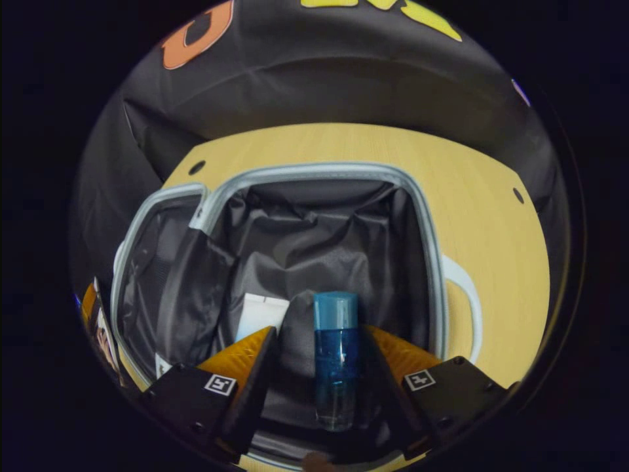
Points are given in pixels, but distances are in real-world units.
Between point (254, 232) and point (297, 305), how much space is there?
0.116 meters

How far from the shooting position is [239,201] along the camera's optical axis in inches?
9.58

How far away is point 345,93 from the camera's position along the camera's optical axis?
14.32 inches

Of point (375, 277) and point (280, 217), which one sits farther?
point (280, 217)

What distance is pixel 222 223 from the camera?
222 mm

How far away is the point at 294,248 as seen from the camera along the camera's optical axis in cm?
23.2

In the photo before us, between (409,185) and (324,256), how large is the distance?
4.87 inches

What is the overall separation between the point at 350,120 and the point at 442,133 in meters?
0.246

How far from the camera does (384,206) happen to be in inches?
8.93

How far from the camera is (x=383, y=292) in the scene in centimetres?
18.8

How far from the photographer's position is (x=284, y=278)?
0.214 metres

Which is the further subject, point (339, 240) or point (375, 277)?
point (339, 240)

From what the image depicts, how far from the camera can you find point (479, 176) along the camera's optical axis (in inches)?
11.89

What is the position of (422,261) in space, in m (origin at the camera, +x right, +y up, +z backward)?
(0.094, -0.024, -0.160)

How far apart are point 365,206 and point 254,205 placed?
141mm

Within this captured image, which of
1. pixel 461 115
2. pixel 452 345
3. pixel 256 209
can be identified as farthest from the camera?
pixel 461 115

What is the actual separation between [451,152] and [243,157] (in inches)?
18.39

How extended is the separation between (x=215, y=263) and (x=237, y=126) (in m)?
0.550

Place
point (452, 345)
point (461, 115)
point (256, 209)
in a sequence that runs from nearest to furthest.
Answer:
point (452, 345), point (256, 209), point (461, 115)

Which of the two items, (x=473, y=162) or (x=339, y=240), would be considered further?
(x=473, y=162)

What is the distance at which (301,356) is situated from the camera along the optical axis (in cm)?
16.5

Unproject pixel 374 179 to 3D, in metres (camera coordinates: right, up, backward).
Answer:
(0.064, 0.069, -0.208)

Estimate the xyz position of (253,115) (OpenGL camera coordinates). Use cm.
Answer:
(-17.8, 39.5, -48.2)
